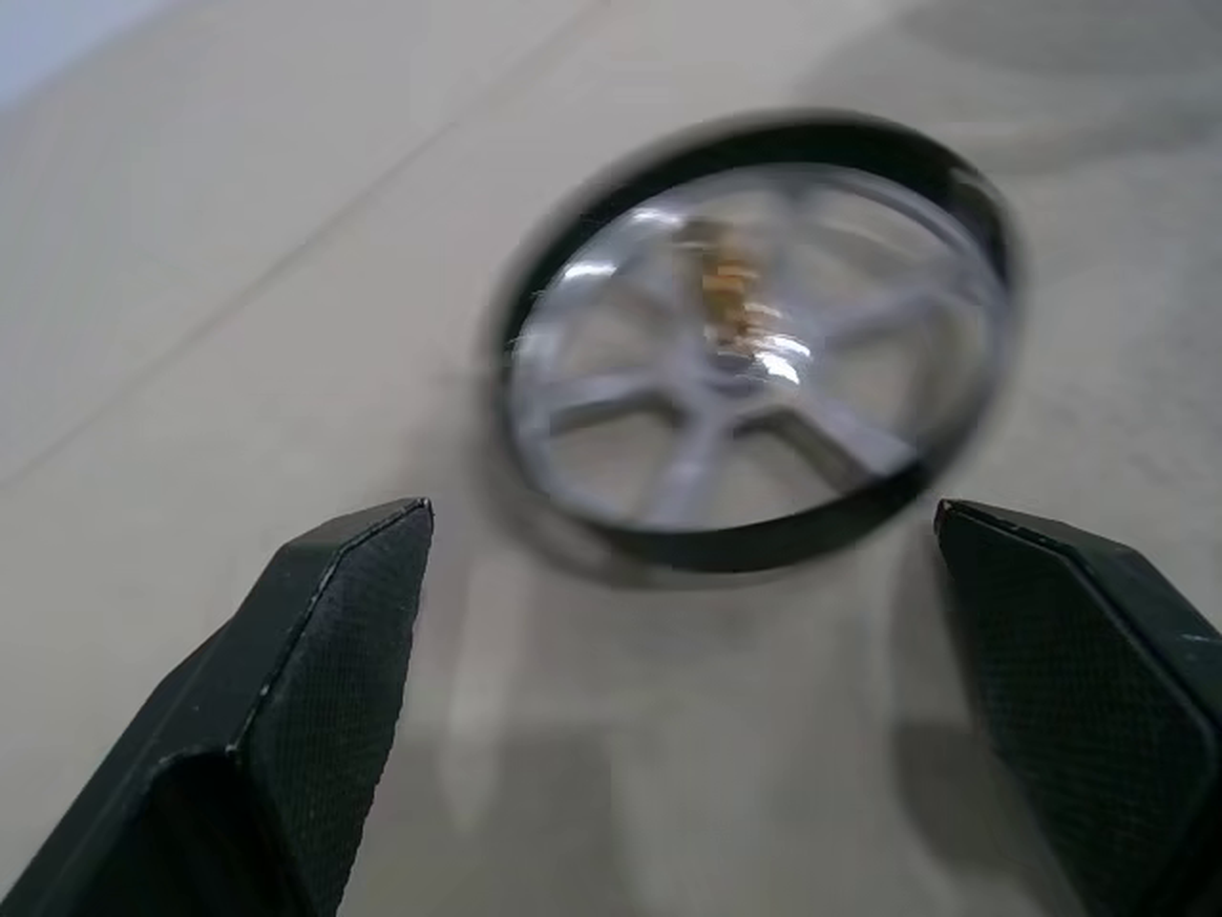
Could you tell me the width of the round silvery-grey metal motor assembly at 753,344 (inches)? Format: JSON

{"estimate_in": 3.5}

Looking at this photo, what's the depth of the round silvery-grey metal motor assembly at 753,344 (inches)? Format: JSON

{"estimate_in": 5.1}

